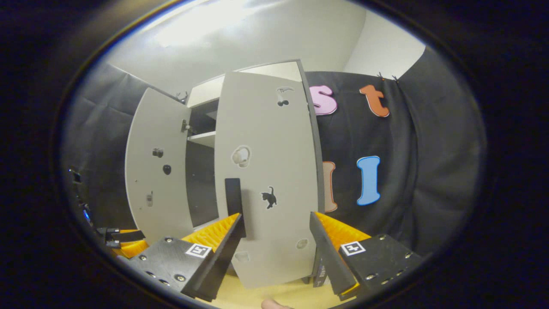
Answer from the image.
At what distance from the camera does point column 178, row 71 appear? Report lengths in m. ~1.303 m
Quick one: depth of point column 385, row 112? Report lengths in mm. ~650 mm
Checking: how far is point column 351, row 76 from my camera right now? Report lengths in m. ~0.719 m
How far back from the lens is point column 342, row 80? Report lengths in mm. ~728 mm
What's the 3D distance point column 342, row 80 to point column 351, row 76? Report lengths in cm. ~10.6 cm
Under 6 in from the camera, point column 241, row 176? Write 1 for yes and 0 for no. 0
